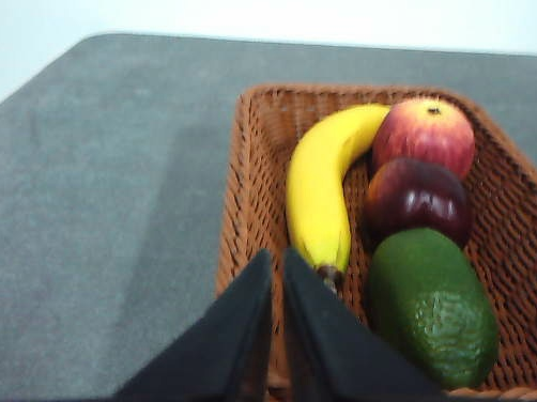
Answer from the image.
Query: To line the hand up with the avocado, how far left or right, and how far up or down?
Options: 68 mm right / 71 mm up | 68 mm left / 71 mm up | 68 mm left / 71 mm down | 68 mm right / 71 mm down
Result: 68 mm right / 71 mm down
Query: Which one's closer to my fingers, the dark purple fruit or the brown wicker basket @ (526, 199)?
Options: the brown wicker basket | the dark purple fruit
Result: the dark purple fruit
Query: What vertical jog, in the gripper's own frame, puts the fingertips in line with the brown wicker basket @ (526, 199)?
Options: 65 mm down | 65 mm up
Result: 65 mm down
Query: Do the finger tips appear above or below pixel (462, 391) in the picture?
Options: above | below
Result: above
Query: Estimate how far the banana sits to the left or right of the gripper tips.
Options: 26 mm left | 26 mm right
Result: 26 mm right
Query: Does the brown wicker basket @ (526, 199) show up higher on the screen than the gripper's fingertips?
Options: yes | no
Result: yes
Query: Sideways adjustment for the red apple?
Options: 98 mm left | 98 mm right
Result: 98 mm right
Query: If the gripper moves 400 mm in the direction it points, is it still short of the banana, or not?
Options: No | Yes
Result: No
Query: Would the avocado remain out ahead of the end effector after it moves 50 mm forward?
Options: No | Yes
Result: Yes
